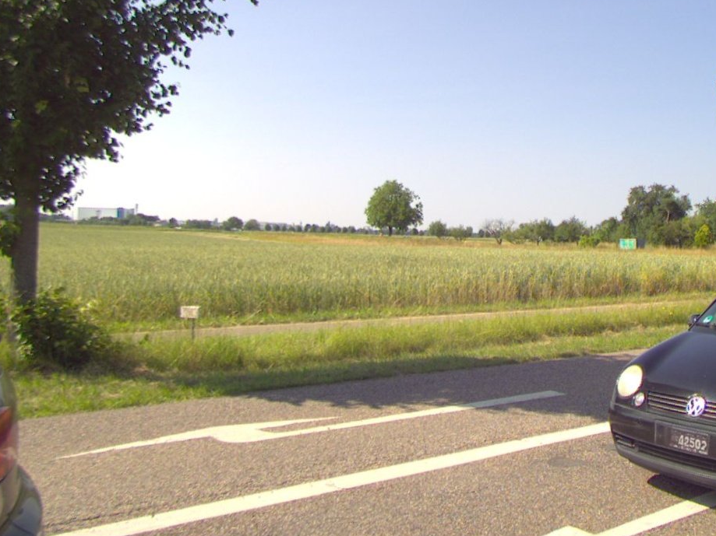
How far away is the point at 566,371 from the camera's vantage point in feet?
31.0

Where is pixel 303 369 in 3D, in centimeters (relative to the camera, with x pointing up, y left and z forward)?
(-120, 63, 964)

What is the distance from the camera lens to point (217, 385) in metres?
8.49

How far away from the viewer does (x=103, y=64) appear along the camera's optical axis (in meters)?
9.45

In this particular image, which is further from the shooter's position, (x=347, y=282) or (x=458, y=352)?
(x=347, y=282)

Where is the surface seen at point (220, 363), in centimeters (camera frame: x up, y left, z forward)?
(-122, 178, 1062)

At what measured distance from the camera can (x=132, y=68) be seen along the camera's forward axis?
954 centimetres

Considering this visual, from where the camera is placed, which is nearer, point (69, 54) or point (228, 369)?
point (69, 54)

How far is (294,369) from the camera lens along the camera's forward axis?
949 centimetres

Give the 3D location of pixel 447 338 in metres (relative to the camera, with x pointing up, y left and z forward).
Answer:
(-1.13, -1.50, 12.76)

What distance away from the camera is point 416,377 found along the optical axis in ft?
29.8

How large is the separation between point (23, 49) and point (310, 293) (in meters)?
10.2

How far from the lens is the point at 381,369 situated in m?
9.37

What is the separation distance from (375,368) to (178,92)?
460cm

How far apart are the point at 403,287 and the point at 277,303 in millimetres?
3396

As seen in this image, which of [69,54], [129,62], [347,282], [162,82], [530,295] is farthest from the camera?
[530,295]

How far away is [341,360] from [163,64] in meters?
4.57

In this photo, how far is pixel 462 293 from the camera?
19.9m

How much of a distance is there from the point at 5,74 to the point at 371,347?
6015 mm

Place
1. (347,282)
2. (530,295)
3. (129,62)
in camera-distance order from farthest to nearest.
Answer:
(530,295), (347,282), (129,62)

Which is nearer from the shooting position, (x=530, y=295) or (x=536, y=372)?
(x=536, y=372)

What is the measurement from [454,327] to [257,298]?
556cm

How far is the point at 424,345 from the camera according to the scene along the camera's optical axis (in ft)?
41.4
